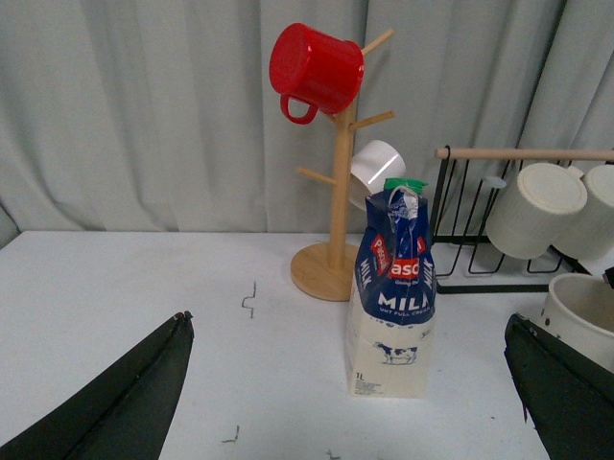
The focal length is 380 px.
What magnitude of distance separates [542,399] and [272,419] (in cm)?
30.9

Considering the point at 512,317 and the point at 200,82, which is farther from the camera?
the point at 200,82

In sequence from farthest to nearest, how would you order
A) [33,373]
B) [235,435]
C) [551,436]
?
1. [33,373]
2. [235,435]
3. [551,436]

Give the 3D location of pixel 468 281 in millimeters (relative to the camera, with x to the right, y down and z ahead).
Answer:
(222, 62, 525)

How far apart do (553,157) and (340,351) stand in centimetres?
35.8

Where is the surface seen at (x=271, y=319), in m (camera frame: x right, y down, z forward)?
(-0.044, 0.101, 0.462)

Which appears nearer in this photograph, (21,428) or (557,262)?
(21,428)

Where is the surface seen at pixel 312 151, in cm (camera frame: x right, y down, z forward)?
(0.7, -11.6, 52.6)

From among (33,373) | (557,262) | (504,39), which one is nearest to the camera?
(33,373)

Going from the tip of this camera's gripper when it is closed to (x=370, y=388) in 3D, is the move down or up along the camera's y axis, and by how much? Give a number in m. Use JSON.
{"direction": "down", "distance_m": 0.124}

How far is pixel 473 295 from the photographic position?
50.6cm

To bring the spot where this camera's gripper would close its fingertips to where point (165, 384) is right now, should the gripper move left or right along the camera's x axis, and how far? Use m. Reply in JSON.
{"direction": "left", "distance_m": 0.040}

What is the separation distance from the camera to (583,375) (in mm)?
76

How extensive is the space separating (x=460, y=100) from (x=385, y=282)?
0.334 meters

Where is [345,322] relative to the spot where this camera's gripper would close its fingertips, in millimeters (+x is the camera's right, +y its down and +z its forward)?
(38, 83, 359)

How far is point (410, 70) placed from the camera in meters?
0.465

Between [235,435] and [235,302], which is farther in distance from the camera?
[235,302]

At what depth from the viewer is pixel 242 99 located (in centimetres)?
49.2

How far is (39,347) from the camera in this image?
42.0cm

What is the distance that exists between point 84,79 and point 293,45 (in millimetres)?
280

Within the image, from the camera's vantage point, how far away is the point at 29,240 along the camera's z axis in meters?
0.603

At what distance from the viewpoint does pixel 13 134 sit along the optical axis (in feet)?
1.664

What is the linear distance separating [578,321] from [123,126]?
0.559 metres

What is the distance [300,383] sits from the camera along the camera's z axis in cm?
38.6

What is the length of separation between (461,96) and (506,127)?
0.081 meters

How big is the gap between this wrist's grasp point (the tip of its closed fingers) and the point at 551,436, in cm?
5.4

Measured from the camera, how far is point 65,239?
1.990 feet
